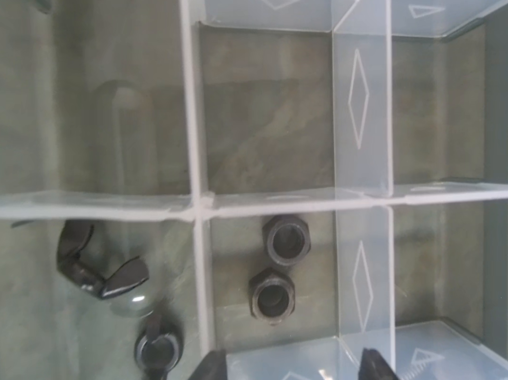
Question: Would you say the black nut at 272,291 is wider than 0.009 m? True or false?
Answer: true

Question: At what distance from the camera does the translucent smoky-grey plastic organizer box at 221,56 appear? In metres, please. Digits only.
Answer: 0.146

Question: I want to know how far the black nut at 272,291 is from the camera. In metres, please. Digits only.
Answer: 0.152

